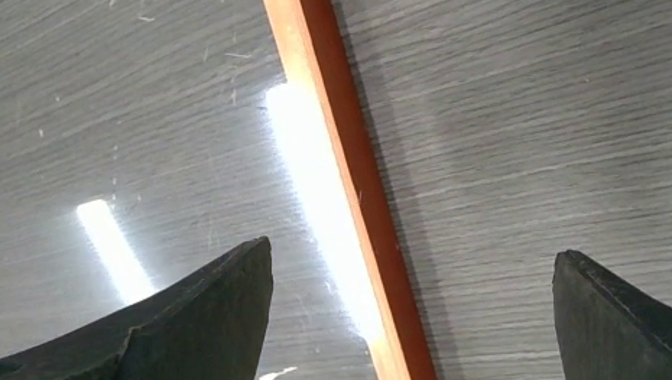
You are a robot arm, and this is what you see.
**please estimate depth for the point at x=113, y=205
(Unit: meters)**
approximately 0.32 meters

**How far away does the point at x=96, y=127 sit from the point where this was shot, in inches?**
approximately 12 inches

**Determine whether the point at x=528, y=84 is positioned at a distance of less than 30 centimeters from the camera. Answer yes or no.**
yes

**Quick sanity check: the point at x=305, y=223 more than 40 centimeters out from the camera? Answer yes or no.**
no

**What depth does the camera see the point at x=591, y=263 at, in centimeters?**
approximately 12 centimeters

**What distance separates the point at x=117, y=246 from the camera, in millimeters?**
approximately 324 millimeters

